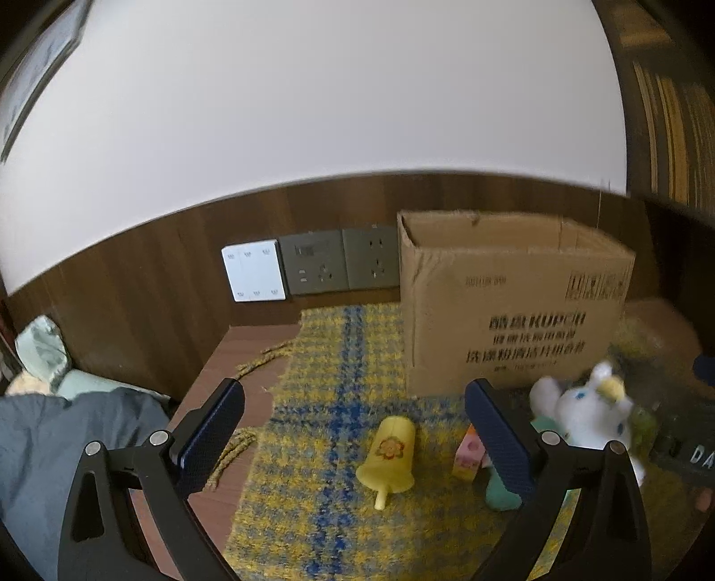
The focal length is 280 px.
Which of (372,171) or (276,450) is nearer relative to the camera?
(276,450)

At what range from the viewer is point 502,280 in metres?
0.183

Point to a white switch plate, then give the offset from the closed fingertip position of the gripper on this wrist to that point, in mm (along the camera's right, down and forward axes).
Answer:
[254,270], offset (-140, -80, 237)

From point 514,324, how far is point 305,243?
0.871ft

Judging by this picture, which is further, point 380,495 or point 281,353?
point 281,353

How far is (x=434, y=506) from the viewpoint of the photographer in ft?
0.515

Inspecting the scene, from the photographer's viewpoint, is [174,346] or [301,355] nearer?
[301,355]

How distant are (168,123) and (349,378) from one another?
19.04 inches

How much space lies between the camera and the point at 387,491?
0.543 feet

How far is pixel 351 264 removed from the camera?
36.3 cm

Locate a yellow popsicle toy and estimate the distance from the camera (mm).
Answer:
(391, 453), 172 mm

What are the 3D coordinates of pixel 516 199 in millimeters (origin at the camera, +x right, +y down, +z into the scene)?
(216, -137, 303)

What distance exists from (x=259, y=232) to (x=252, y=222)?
1.7 cm

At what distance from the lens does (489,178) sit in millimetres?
295

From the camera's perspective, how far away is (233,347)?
38.1 centimetres

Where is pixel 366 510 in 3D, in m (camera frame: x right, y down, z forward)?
(0.009, 0.153, 0.161)

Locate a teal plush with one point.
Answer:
(500,489)

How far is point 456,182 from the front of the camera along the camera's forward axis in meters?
0.304

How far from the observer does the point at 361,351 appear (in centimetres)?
33.2

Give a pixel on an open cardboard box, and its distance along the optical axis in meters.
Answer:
(513, 313), 0.194 meters

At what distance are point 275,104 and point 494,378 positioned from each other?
1.416 ft

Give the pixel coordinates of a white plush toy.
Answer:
(586,410)
